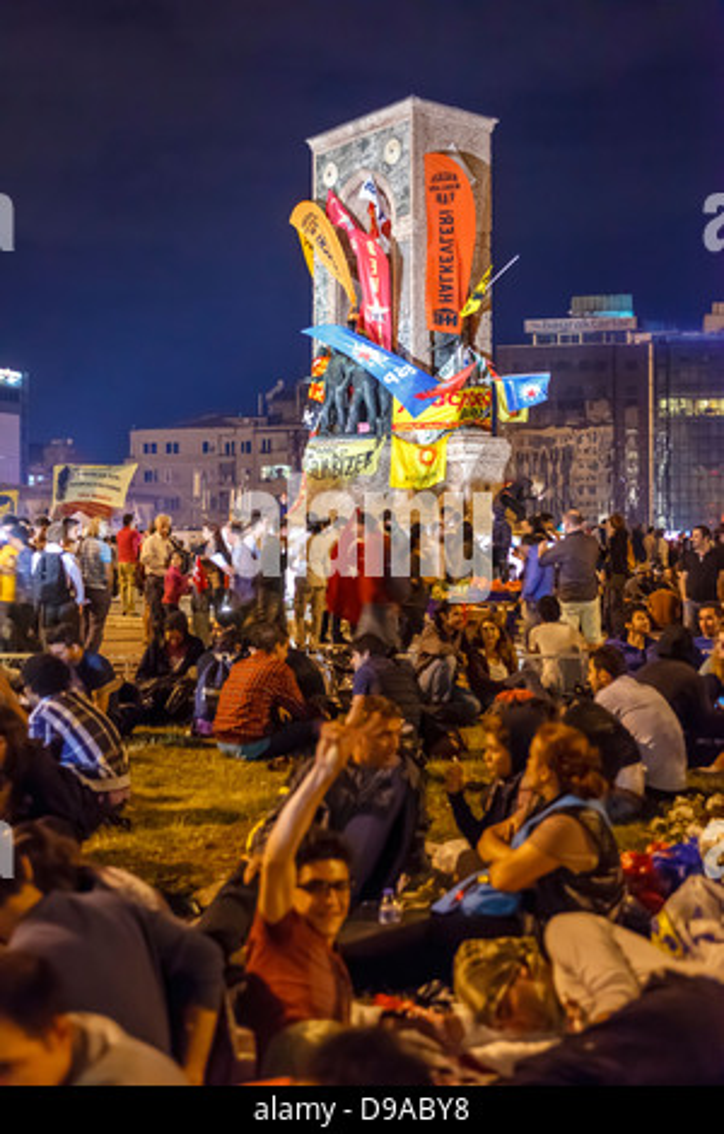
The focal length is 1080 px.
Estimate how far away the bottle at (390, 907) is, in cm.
508.2
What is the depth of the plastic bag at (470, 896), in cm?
478.1
